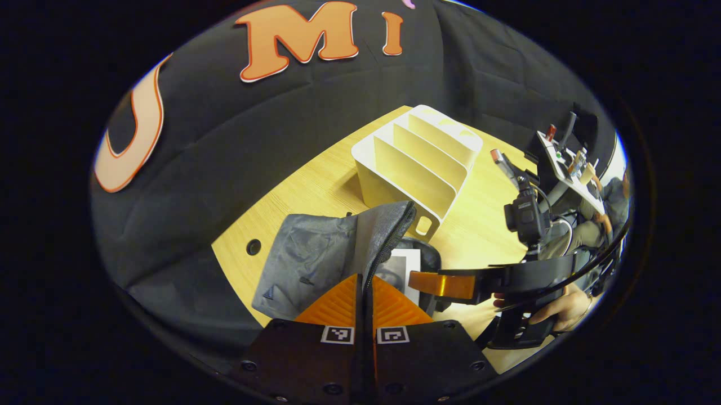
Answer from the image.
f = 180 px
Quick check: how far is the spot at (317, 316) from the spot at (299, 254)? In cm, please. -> 32.8 centimeters
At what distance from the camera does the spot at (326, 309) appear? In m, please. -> 0.089 meters
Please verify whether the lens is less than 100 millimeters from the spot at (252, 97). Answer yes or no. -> no
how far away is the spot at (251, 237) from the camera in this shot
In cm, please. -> 45.2 centimeters
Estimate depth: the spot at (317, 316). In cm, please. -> 8.1 centimeters
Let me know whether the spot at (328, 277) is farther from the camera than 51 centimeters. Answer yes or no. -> no
